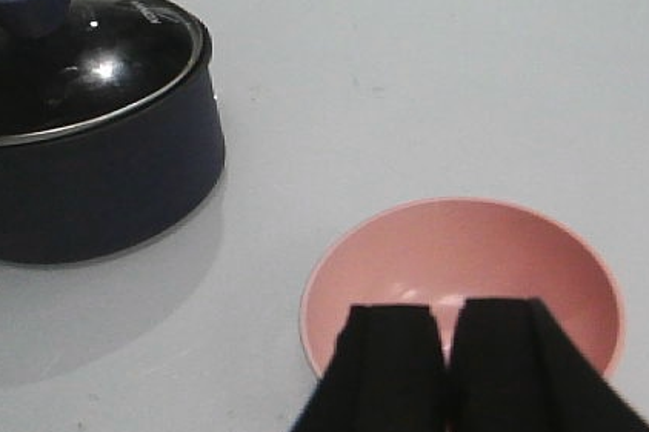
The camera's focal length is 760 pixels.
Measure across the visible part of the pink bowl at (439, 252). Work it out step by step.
True span ≈ 13.3 cm
Opposite edges: (306, 286), (615, 286)
Span in pixels = 615 - 306 = 309 px
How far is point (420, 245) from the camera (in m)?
0.37
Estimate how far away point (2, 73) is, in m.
0.40
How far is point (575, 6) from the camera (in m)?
0.67
